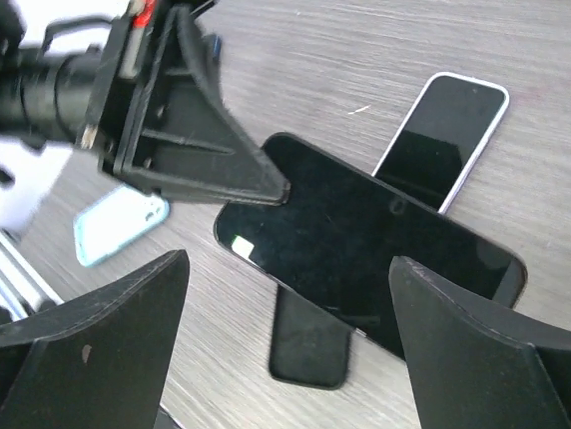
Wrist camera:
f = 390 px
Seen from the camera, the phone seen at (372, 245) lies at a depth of 18.5 centimetres.
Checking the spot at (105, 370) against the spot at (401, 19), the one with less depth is the spot at (105, 370).
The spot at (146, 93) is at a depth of 20.6 centimetres.
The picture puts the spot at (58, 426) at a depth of 7.1 centimetres.
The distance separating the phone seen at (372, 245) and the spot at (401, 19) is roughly 33.7 centimetres.
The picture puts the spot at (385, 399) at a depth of 31.5 centimetres.
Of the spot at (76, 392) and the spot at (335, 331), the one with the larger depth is the spot at (335, 331).
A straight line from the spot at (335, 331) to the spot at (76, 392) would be 29.2 centimetres long.
